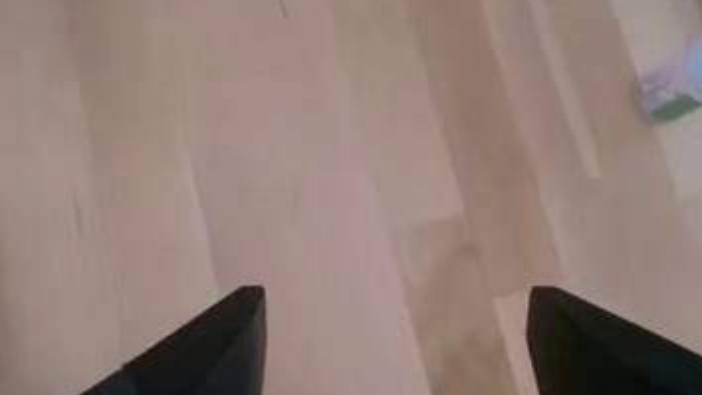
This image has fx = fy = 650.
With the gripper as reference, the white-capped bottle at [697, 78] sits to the right.
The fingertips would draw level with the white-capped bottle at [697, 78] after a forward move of 10.6 in.
